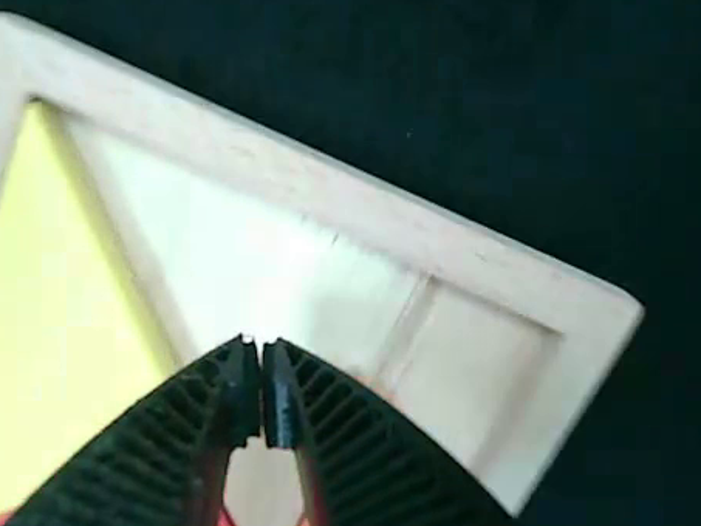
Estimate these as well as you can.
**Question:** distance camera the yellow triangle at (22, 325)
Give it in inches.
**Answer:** 5.0 inches

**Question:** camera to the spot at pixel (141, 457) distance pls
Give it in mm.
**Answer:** 95 millimetres

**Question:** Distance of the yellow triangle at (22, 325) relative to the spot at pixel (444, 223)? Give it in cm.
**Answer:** 8.0 centimetres

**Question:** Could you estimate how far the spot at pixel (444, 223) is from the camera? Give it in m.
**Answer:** 0.122 metres

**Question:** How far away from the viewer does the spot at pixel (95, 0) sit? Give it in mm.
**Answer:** 115 millimetres

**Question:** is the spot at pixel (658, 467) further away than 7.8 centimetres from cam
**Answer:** yes

